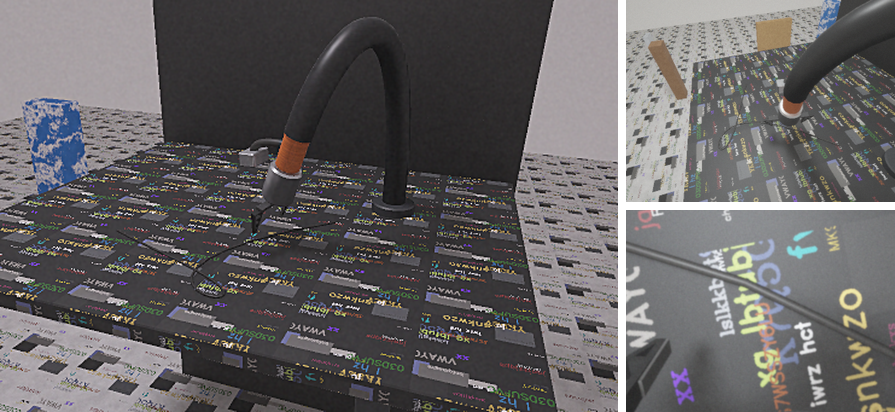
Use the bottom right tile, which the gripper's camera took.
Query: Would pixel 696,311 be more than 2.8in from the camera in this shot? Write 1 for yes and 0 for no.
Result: 1
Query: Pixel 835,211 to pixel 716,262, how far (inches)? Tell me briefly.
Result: Estimated: 2.2in.
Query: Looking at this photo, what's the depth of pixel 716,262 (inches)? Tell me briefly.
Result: 5.5in, roughly.
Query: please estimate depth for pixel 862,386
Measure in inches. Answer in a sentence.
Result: I'd estimate 5.6in.
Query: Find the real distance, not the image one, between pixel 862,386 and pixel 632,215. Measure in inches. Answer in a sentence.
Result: I'd say 4.9in.
